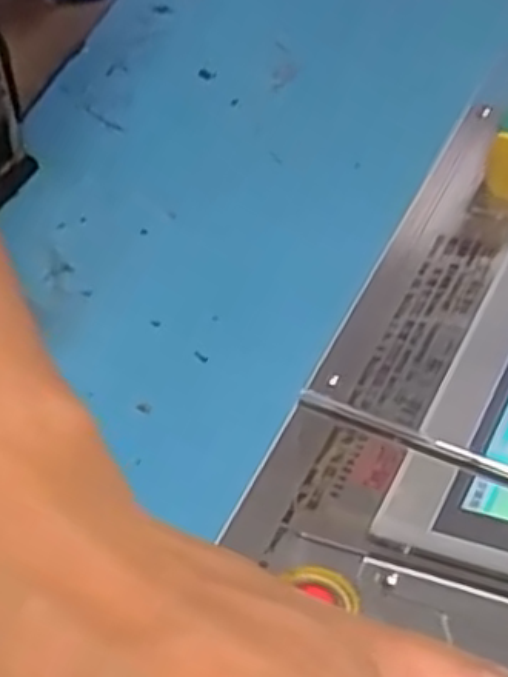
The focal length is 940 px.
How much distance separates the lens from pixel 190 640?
141 millimetres

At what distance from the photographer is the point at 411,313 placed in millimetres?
485

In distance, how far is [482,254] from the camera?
50.4 cm

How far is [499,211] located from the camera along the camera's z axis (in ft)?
1.685

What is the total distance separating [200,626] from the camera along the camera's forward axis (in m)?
0.144

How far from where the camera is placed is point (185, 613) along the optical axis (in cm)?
14.6
